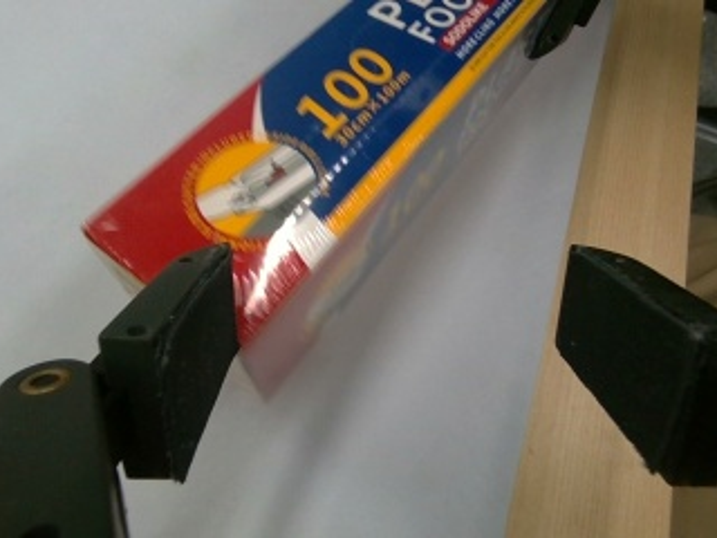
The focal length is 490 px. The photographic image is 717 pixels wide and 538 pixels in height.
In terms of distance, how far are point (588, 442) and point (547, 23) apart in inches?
7.02

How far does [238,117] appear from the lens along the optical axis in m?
0.151

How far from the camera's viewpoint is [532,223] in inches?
9.29

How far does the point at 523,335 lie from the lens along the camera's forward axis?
0.698ft

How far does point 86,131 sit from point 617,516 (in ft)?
0.949

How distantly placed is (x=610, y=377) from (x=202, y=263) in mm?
78

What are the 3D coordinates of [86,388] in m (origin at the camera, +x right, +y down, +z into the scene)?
(-0.037, 0.016, 0.065)

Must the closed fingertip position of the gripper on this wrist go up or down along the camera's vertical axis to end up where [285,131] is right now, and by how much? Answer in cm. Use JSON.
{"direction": "up", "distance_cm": 4.5}

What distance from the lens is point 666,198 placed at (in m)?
0.277

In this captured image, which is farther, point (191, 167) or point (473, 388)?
point (473, 388)

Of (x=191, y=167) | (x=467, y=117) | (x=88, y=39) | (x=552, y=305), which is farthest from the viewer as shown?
(x=88, y=39)

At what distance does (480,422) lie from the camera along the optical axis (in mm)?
196

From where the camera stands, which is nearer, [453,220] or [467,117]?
[467,117]

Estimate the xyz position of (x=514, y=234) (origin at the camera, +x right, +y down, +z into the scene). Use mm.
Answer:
(74, -17, 232)

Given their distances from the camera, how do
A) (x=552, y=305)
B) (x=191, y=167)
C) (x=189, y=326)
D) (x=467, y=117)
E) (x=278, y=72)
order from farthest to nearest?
(x=552, y=305) > (x=467, y=117) > (x=278, y=72) > (x=191, y=167) > (x=189, y=326)

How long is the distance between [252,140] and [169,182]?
0.030 metres

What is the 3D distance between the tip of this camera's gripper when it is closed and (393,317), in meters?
0.099

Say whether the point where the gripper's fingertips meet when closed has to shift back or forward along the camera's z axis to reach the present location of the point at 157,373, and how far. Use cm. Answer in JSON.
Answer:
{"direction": "back", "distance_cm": 4.3}

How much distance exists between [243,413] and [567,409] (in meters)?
0.142

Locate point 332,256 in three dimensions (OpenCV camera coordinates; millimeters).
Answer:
(-8, -4, 144)

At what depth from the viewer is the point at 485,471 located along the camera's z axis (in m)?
0.188

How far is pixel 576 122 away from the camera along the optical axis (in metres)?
0.265

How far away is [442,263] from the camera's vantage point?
221 millimetres

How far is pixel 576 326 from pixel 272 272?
0.249 feet

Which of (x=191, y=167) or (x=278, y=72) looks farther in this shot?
(x=278, y=72)

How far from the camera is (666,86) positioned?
31.4 centimetres

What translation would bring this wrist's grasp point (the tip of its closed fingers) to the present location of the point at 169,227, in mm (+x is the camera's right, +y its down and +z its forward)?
(-56, -13, 11)
